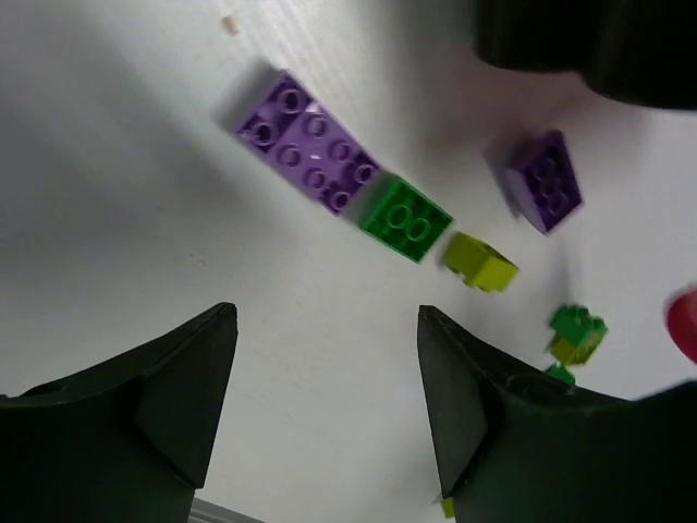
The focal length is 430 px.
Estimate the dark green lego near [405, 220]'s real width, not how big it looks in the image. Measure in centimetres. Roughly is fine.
The width across the dark green lego near [405, 220] works out to 3 centimeters.
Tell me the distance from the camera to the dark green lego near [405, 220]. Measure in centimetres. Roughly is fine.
The distance from the camera to the dark green lego near [405, 220] is 22 centimeters.
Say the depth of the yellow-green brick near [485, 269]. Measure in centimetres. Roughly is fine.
Along the camera's viewing axis, the yellow-green brick near [485, 269] is 25 centimeters out.
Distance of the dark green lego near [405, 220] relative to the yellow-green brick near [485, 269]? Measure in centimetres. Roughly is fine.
The distance from the yellow-green brick near [485, 269] to the dark green lego near [405, 220] is 7 centimeters.
